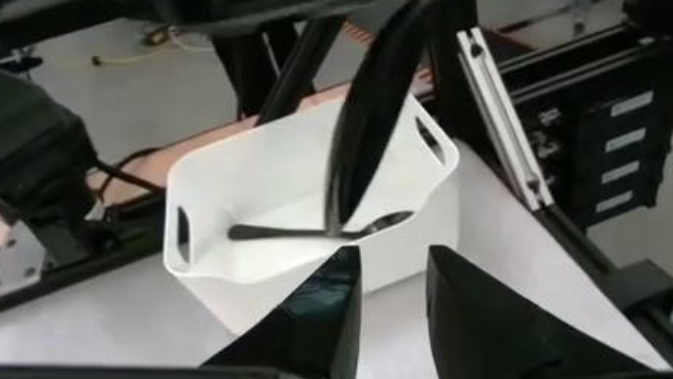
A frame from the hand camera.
What's the distance to the point at (200, 294) from the camera position in centimetres? A rough figure will do. Reply in plain English.
In camera coordinates, the point at (200, 294) has a depth of 31 cm.

How far off is the point at (632, 179) from whoever took this picture in centimetres? A rough figure will do. Reply in plain English.
The distance between the lens and the point at (632, 179) is 53 cm.

how far between the point at (634, 241) and the point at (522, 34)
(in centimetres) A rough figure will do. Reply in plain English.
Straight-line distance, the point at (634, 241) to the point at (522, 34): 118 cm.

